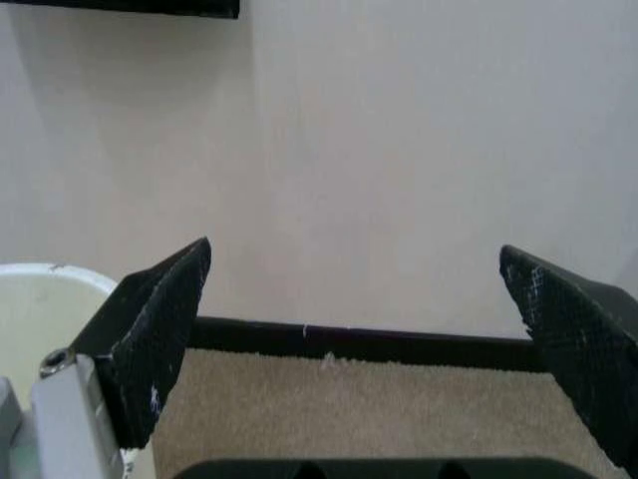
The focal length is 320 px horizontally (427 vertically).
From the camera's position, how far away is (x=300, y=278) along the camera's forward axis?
1.700 ft

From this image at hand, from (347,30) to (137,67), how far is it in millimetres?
271

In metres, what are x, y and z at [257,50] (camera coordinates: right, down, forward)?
(-0.072, -0.178, 0.402)

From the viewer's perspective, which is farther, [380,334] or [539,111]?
[380,334]

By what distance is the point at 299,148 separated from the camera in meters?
0.443

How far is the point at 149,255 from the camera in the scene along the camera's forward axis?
51.6cm

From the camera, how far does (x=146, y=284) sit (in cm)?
8.6

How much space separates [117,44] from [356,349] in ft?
1.566

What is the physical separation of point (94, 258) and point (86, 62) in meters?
0.231

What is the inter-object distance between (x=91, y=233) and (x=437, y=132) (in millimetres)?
529

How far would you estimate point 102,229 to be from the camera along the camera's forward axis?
19.72 inches

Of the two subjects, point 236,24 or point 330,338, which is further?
point 330,338

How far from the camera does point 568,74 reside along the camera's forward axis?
1.298ft

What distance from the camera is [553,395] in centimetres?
52.1

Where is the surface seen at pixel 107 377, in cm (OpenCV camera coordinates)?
(-4.3, 2.1, 6.6)

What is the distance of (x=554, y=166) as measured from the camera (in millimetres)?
437

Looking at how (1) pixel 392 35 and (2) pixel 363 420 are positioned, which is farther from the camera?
(2) pixel 363 420

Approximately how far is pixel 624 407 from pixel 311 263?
442 millimetres

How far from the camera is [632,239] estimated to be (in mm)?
471

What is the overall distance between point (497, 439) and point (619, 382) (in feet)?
1.562

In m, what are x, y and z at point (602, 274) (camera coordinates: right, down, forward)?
(0.443, 0.039, 0.493)
